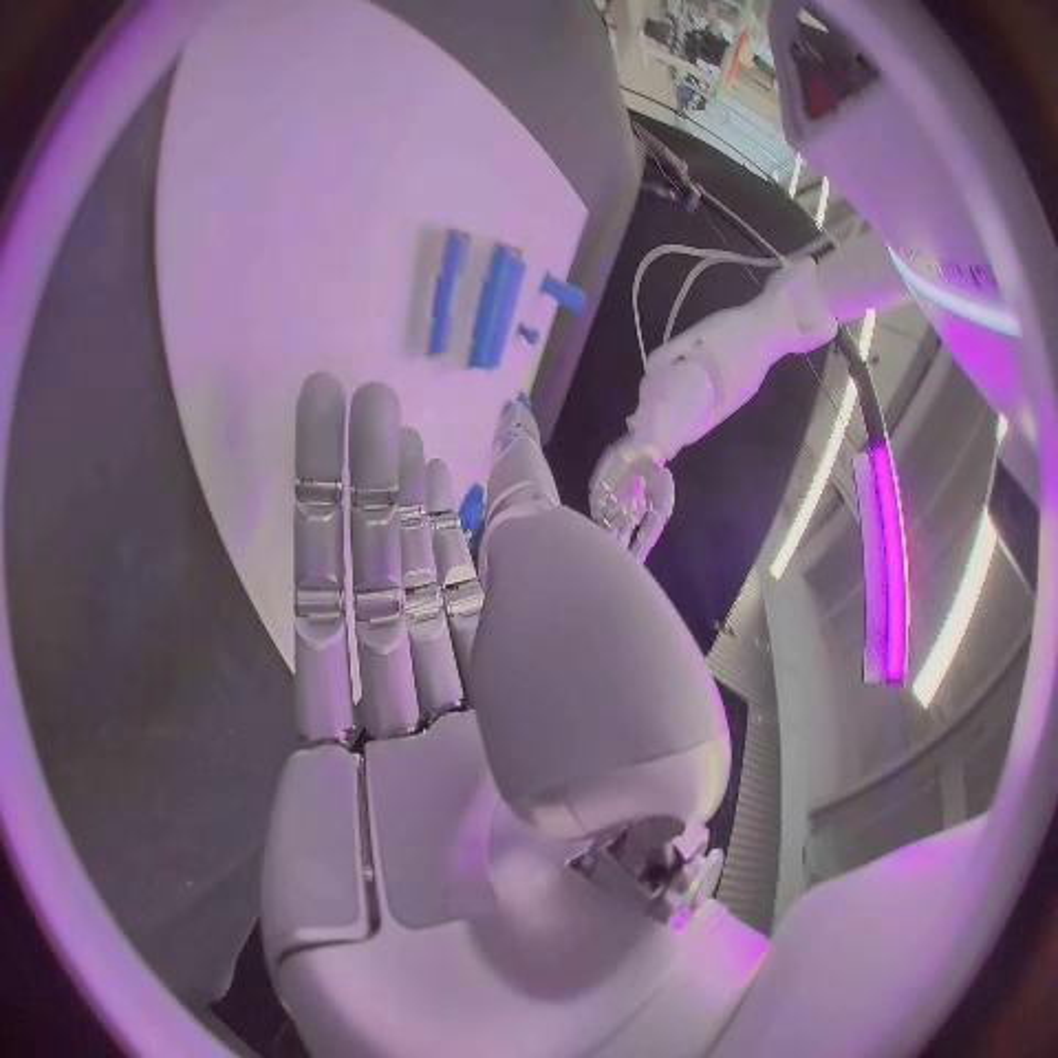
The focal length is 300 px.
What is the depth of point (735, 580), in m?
1.02
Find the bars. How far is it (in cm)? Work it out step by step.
Position in the image: (494, 305)
Edge pixels: (481, 366), (511, 249)
Apparent size = √((511 - 481)² + (366 - 249)²) = 121 px
True size ≈ 6.4 cm
Depth = focal length · true size / apparent size = 300 · 6.4 / 121 = 15.9 cm
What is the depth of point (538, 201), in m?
0.17
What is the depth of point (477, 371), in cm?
22.9
